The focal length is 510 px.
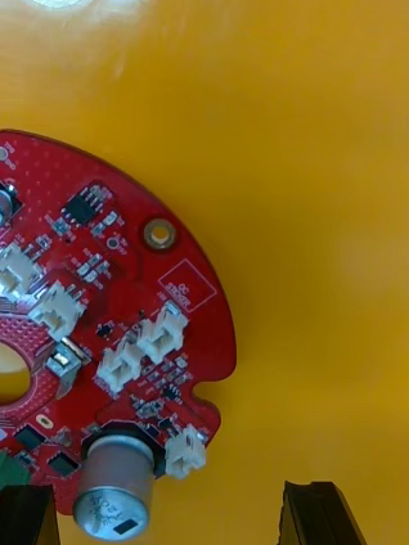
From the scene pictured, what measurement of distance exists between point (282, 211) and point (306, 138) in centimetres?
1.6

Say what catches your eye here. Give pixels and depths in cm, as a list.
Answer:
- round red circuit board (43, 312): 9.2 cm

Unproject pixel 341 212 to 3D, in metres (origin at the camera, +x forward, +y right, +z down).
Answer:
(0.112, 0.030, -0.013)

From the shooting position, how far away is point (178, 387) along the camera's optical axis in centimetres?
10.8

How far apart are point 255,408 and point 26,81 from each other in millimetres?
91

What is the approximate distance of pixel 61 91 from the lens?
96 millimetres

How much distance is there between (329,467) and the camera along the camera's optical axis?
0.14 metres

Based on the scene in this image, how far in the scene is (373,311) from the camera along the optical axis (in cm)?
12.2

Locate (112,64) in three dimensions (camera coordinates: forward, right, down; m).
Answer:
(0.095, -0.018, -0.040)

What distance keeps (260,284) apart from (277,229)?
13mm

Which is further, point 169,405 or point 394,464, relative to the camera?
point 394,464

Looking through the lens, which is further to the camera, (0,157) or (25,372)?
(25,372)

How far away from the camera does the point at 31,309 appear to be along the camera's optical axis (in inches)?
3.79

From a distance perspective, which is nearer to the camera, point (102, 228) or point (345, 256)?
point (102, 228)

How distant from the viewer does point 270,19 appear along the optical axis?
9.7 cm

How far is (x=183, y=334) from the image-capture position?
0.331 ft

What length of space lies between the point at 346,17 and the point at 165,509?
12.5 cm

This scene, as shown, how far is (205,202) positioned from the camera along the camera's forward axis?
4.22 inches
